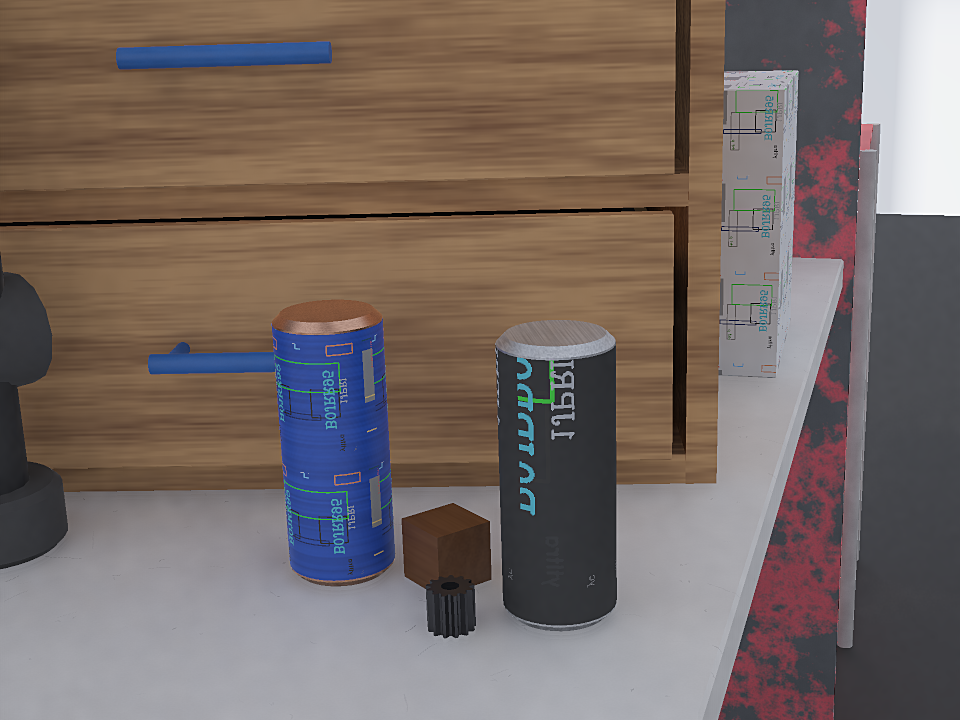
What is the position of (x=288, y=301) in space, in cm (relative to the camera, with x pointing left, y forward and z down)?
(10.6, 74.9, -3.2)

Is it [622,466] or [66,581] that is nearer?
[66,581]

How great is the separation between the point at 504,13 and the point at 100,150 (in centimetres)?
22.9

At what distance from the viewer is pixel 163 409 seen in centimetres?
77.0

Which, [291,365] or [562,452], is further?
[291,365]

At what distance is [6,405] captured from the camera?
69.7 centimetres

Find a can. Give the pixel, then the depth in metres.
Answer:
[334, 440], 0.640 metres

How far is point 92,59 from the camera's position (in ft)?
2.35

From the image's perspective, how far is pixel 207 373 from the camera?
2.503ft

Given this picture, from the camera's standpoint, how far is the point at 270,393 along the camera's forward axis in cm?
76.5

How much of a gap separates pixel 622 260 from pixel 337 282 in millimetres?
157

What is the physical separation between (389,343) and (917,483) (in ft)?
6.48

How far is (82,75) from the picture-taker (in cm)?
71.9

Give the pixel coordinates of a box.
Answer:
(757,220)

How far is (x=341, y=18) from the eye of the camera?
70.5 cm

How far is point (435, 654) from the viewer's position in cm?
59.6

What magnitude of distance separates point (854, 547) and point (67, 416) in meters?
1.36

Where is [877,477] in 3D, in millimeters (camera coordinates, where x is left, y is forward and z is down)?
(-749, 2549, 221)

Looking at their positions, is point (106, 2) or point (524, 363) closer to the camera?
point (524, 363)
